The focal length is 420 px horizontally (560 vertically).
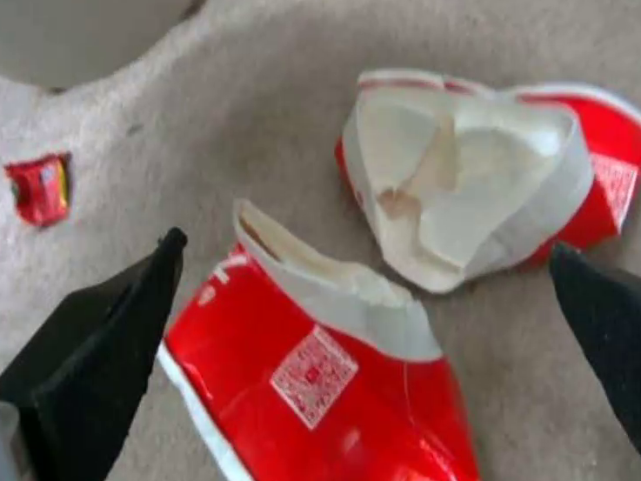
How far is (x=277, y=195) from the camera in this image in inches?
11.07

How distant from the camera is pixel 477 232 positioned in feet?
0.628

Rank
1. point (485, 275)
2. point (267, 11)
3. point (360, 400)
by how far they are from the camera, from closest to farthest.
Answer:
point (360, 400) → point (485, 275) → point (267, 11)

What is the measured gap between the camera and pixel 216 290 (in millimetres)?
218

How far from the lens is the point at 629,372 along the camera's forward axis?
0.287 feet

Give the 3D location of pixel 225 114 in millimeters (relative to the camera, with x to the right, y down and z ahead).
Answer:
(-72, -72, 331)

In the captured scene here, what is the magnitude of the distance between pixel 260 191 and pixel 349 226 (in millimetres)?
66

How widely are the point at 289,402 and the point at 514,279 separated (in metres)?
0.119

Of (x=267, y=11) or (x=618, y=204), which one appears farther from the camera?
(x=267, y=11)

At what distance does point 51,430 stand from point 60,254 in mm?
256

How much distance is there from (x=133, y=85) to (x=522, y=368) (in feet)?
1.121

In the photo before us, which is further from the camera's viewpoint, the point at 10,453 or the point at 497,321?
the point at 497,321

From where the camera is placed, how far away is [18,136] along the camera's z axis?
374 mm

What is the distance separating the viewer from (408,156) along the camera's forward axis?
0.206 m

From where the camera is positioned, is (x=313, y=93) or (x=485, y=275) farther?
(x=313, y=93)

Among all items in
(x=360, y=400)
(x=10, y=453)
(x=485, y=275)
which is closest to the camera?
(x=10, y=453)

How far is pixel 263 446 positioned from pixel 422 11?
0.918ft

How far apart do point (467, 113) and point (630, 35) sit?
0.154m

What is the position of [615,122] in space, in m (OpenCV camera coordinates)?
(0.157, -0.047, 0.221)

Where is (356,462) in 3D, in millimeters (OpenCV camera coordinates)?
(13, 63, 158)

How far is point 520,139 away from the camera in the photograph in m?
0.193

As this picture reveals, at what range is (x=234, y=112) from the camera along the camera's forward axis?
33.1cm

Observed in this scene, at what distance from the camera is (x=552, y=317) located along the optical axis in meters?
0.194
